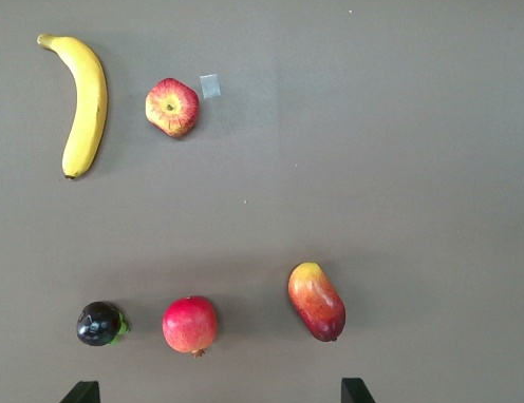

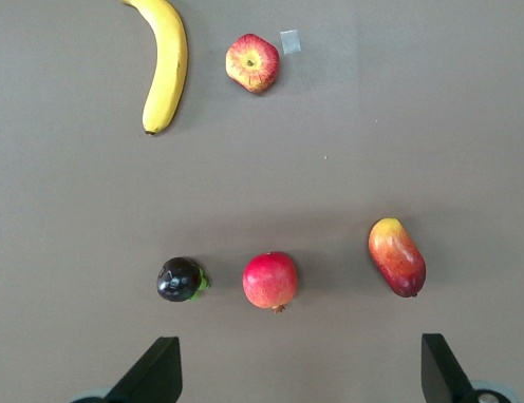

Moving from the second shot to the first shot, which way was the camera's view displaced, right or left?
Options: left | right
right

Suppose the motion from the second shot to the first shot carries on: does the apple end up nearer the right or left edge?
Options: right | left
left

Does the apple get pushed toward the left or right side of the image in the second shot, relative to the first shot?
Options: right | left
right

